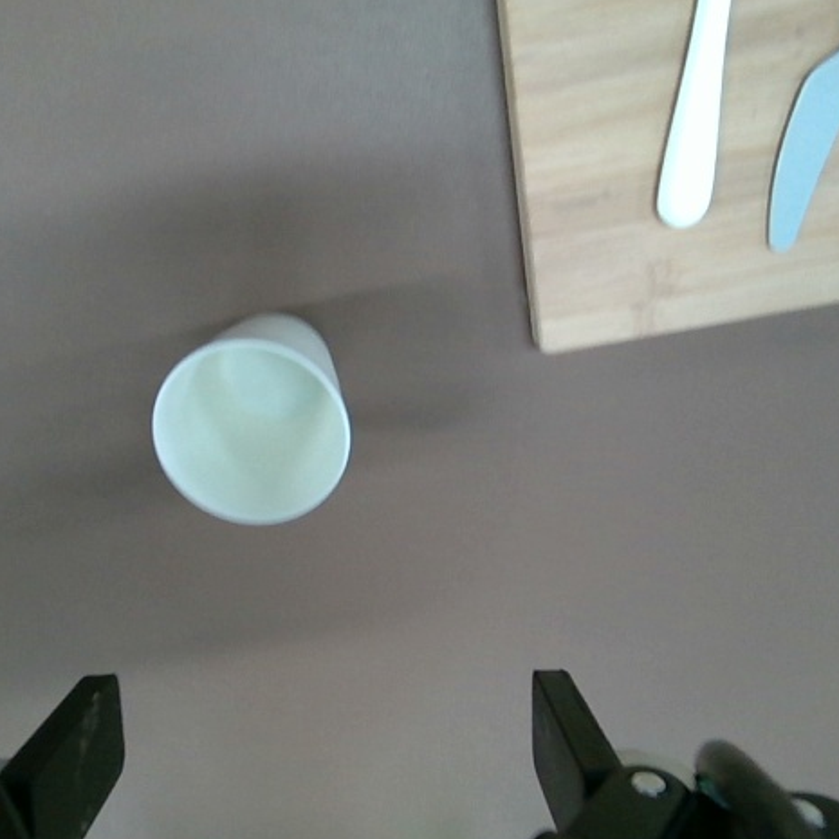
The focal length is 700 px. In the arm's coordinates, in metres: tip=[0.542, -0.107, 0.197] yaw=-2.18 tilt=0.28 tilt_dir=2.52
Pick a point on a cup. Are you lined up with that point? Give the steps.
Cup: pixel (249, 415)
Spot straight below the gripper: (342, 456)
Gap right in the picture ≈ -0.047 m
Gap up in the picture ≈ -0.007 m, after correcting for the viewing angle (in raw pixels, the point is above the landing spot)
Picture right, in the arm's axes = (cos(yaw), sin(yaw)) = (cos(-2.18), sin(-2.18)) = (-0.572, -0.820)
Picture up, in the arm's axes = (-sin(yaw), cos(yaw)) = (0.820, -0.572)
Move = gap right * picture right + gap up * picture up = -0.047 * (-0.572, -0.820) + (-0.007) * (0.820, -0.572) = (0.021, 0.043) m
Goal = tip + move = (0.542, -0.107) + (0.021, 0.043) = (0.563, -0.064) m
Length of the move = sqrt(0.021^2 + 0.043^2) = 0.048 m
Lined up (within 0.02 m)? 0.048 >= 0.02, so no
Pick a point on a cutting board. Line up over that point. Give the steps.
Cutting board: pixel (594, 60)
Spot straight below the gripper: (342, 456)
Gap right in the picture ≈ 0.102 m
Gap up in the picture ≈ 0.146 m
Picture right, in the arm's axes = (cos(yaw), sin(yaw)) = (cos(-2.18), sin(-2.18)) = (-0.572, -0.820)
Picture up, in the arm's axes = (-sin(yaw), cos(yaw)) = (0.820, -0.572)
Move = gap right * picture right + gap up * picture up = 0.102 * (-0.572, -0.820) + 0.146 * (0.820, -0.572) = (0.061, -0.167) m
Goal = tip + move = (0.542, -0.107) + (0.061, -0.167) = (0.603, -0.274) m
Length of the move = sqrt(0.061^2 + (-0.167)^2) = 0.178 m
Lined up already (within 0.02 m)? 0.178 >= 0.02, so no
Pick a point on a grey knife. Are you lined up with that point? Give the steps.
Grey knife: pixel (827, 92)
Spot straight below the gripper: (342, 456)
Gap right in the picture ≈ 0.198 m
Gap up in the picture ≈ 0.133 m
Picture right, in the arm's axes = (cos(yaw), sin(yaw)) = (cos(-2.18), sin(-2.18)) = (-0.572, -0.820)
Picture up, in the arm's axes = (-sin(yaw), cos(yaw)) = (0.820, -0.572)
Move = gap right * picture right + gap up * picture up = 0.198 * (-0.572, -0.820) + 0.133 * (0.820, -0.572) = (-0.004, -0.238) m
Goal = tip + move = (0.542, -0.107) + (-0.004, -0.238) = (0.538, -0.345) m
Length of the move = sqrt((-0.004)^2 + (-0.238)^2) = 0.238 m
Lined up (within 0.02 m)? 0.238 >= 0.02, so no
